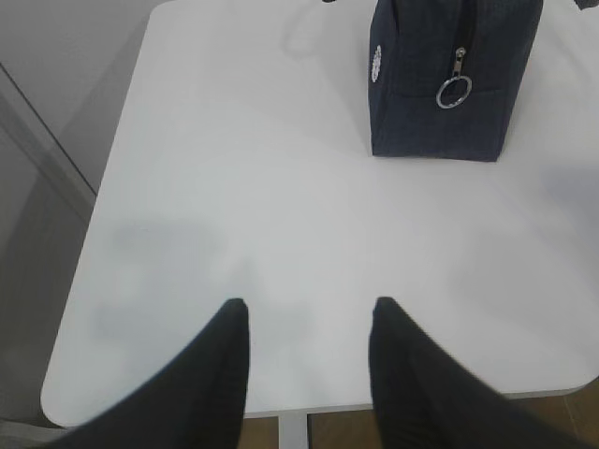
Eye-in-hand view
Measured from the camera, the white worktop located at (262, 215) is 44.1 cm away.
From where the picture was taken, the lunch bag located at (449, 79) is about 37.9 cm away.
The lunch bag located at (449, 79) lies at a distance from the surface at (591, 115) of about 19.6 cm.
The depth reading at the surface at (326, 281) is 39.1 cm.
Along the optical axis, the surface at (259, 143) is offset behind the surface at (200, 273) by 9.0 cm.
